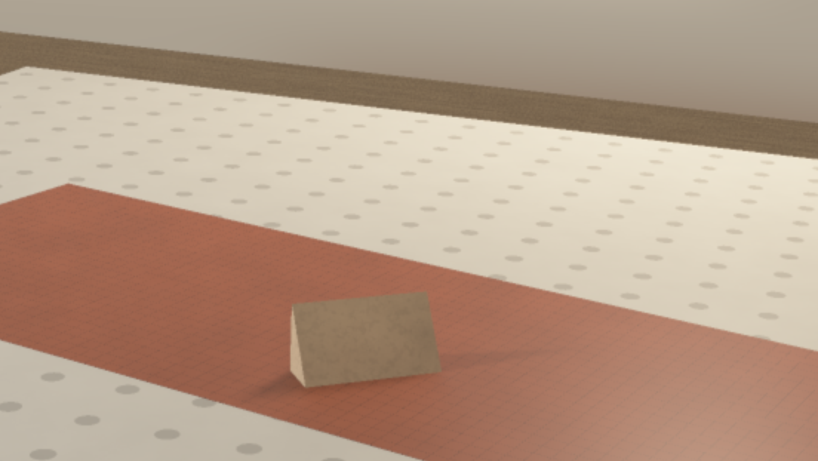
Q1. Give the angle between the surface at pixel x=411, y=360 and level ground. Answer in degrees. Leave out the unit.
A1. 56

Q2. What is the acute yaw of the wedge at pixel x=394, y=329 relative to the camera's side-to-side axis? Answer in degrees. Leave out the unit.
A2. 22

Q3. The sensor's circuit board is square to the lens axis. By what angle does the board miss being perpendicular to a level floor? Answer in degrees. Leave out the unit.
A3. 17

